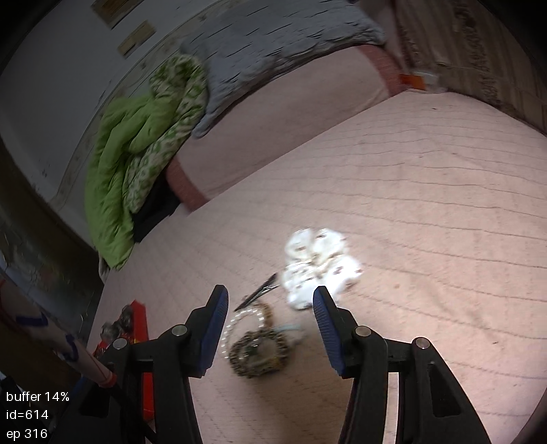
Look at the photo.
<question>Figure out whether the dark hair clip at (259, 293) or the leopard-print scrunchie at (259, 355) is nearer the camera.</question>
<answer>leopard-print scrunchie</answer>
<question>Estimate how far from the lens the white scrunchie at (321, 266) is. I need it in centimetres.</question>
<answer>20.1</answer>
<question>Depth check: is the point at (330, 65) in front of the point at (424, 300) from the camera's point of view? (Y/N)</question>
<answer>N</answer>
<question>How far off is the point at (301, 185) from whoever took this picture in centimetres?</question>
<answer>35.9</answer>
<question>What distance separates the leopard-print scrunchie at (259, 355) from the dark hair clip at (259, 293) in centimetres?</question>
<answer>8.1</answer>
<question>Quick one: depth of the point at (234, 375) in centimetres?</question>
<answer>19.2</answer>
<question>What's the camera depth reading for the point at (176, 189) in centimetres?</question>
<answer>59.9</answer>
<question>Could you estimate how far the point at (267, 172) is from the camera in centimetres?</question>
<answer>47.4</answer>
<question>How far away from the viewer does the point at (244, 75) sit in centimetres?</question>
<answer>42.0</answer>
